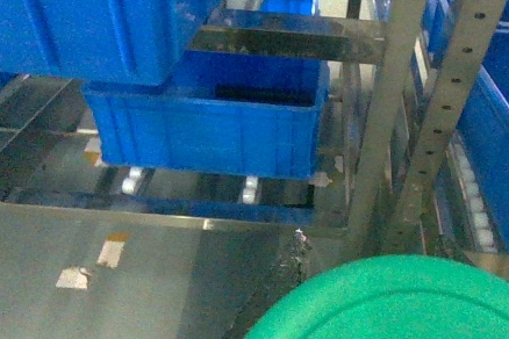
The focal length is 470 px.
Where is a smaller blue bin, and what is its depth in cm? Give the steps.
Position in the image: (230, 114)
Edge pixels: (89, 103), (318, 120)
Apparent size = √((318 - 89)² + (120 - 103)²) = 230 px
Real size ≈ 41.4 cm
Distance from the camera = focal length · real size / apparent size = 470 · 41.4 / 230 = 84.6 cm
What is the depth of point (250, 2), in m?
0.635
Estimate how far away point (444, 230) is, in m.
0.763
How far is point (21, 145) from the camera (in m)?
0.896
